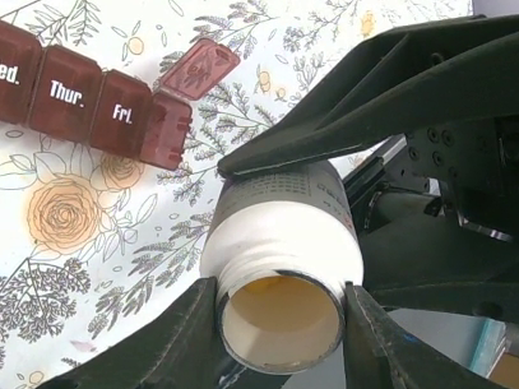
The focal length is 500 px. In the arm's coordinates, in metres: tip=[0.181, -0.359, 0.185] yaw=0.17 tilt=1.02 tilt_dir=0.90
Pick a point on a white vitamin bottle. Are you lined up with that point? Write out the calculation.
White vitamin bottle: at (283, 254)
Where the gripper would land if it went straight down: (281, 294)
Error right in the picture ~ -0.009 m
Error up in the picture ~ 0.017 m
Picture right, in the arm's axes = (cos(yaw), sin(yaw)) = (cos(0.17), sin(0.17)) = (0.986, 0.169)
Picture up, in the arm's axes = (-sin(yaw), cos(yaw)) = (-0.169, 0.986)
Move = error right * picture right + error up * picture up = -0.009 * (0.986, 0.169) + 0.017 * (-0.169, 0.986) = (-0.012, 0.015) m
New position = tip + move = (0.181, -0.359) + (-0.012, 0.015) = (0.169, -0.344) m
Distance to move = sqrt((-0.012)**2 + 0.015**2) = 0.019 m
Lined up (within 0.02 m)? 0.019 < 0.02, so yes
